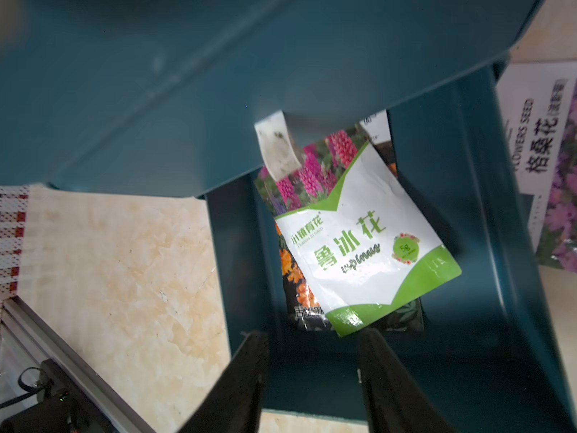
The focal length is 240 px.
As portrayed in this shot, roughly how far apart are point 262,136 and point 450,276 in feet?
0.487

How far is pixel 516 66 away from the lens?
0.142 m

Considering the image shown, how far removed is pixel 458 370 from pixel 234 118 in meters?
0.193

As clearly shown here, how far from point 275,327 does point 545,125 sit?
9.54 inches

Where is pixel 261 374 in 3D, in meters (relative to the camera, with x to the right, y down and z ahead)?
(-0.010, 0.055, 0.093)

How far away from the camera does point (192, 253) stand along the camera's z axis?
0.294 meters

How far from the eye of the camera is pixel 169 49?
2.16 inches

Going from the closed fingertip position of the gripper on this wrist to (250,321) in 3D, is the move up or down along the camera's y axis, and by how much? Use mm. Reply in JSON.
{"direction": "down", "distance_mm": 30}

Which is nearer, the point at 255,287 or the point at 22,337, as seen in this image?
the point at 255,287

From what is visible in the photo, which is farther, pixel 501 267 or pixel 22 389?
pixel 22 389

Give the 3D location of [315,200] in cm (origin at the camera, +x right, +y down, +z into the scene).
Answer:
(2.3, -1.2, 19.8)

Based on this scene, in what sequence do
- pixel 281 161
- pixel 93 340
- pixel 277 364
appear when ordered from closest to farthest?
pixel 281 161 → pixel 277 364 → pixel 93 340

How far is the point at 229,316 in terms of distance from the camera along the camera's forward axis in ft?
0.603

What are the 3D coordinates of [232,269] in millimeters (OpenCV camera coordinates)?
(-43, 39, 194)

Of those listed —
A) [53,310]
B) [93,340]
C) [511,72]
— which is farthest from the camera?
[53,310]

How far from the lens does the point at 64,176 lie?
97 mm

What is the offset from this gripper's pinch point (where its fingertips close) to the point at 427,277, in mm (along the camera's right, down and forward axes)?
(87, -10, 65)

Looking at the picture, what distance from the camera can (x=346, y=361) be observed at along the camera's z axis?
18.7 cm

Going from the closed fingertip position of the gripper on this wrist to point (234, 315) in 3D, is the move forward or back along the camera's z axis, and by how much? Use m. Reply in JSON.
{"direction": "forward", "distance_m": 0.093}

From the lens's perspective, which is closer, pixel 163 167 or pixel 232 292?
pixel 163 167

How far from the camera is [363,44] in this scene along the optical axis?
0.212 ft

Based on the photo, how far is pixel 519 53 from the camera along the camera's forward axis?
0.142 metres

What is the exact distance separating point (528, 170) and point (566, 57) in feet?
0.212

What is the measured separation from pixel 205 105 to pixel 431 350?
0.649ft

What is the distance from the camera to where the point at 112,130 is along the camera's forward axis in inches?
2.99

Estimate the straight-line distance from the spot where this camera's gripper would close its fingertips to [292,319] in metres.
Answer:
0.131

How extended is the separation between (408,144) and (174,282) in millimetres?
294
